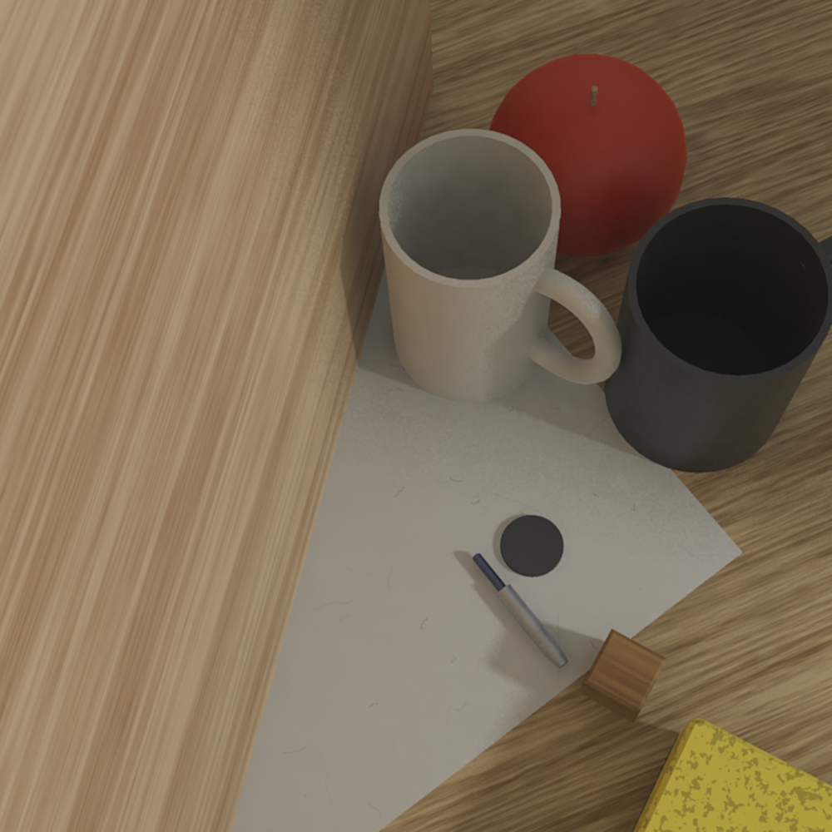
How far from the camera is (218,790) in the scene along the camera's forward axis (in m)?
0.50

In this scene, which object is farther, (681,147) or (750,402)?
(681,147)

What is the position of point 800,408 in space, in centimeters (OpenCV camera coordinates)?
(16.1, -0.3, 59.3)

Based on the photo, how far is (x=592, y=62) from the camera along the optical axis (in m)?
0.57

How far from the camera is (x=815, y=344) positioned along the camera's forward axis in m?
0.50

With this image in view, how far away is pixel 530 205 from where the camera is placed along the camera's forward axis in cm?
54.6

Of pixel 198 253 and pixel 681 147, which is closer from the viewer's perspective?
pixel 198 253

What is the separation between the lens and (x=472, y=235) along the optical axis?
1.940 ft

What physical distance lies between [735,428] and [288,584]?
18.1cm

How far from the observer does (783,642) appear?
1.827 ft

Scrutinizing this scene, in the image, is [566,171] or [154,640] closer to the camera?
[154,640]

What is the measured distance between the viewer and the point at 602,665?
532 mm

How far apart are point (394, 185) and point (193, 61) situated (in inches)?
8.40

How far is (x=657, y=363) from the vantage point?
1.667ft

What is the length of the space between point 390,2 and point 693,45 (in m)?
0.20

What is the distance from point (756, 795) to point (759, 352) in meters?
0.19

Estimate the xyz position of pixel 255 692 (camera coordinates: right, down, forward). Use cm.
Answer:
(-6.0, 10.3, 52.7)
